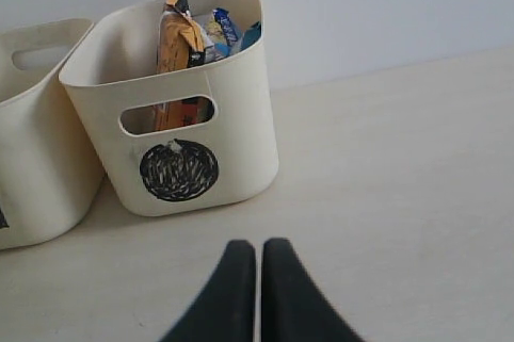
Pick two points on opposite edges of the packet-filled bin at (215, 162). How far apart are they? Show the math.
True span ≈ 15.9 cm
Edge pixels: (83, 121), (268, 88)
Apparent span = √((268 − 83)² + (121 − 88)²) = 188 px
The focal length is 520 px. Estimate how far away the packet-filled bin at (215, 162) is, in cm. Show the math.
Distance from the camera = focal length × true span ÷ apparent span = 520 × 15.9 ÷ 188 = 44.0 cm
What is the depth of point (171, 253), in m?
0.45
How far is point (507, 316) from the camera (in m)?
0.33
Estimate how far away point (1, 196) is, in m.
0.45
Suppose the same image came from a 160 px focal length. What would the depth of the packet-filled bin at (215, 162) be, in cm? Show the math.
Distance from the camera = focal length × true span ÷ apparent span = 160 × 15.9 ÷ 188 = 13.5 cm
